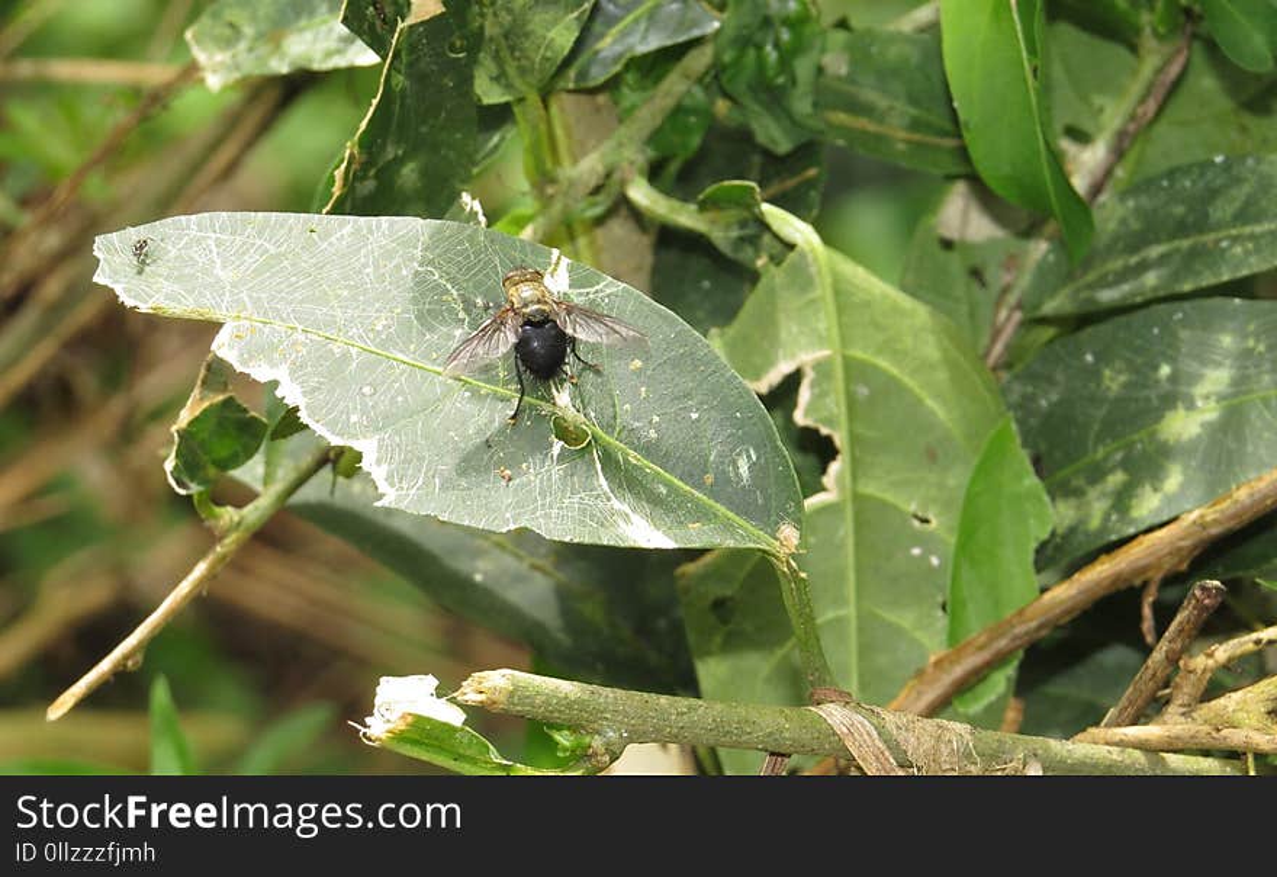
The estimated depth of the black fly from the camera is 23 centimeters.
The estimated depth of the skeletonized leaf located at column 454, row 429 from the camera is 23 centimeters.
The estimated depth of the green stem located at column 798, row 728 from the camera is 23 centimeters.
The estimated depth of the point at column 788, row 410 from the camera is 28 centimeters.
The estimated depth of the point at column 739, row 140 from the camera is 29 centimeters.
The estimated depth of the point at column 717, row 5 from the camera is 28 centimeters.
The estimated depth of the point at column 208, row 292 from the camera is 23 centimeters.
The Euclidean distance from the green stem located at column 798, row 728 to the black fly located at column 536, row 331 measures 5 centimeters.
